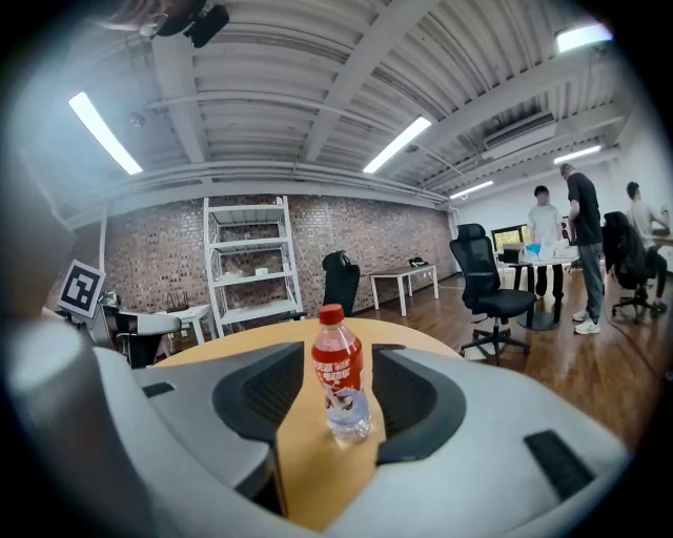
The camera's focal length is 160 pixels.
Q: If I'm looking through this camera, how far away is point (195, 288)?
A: From the lens, point (195, 288) is about 1.73 m away.
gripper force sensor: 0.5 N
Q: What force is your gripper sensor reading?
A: It reads 0.5 N.
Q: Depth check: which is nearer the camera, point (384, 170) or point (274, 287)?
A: Weighing point (384, 170) against point (274, 287) for camera distance, the nearer is point (274, 287).
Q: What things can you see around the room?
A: I can see a bottle, tables, office chairs, a white shelving unit, a brick wall, ceiling lights and three people.
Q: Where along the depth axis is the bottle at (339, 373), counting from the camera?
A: The distance between the lens and the bottle at (339, 373) is 0.15 m.
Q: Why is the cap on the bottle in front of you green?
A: It isn't green; the cap is red.
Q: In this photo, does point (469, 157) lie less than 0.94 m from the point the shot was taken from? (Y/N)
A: N
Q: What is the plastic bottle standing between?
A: The two gripper fingers.
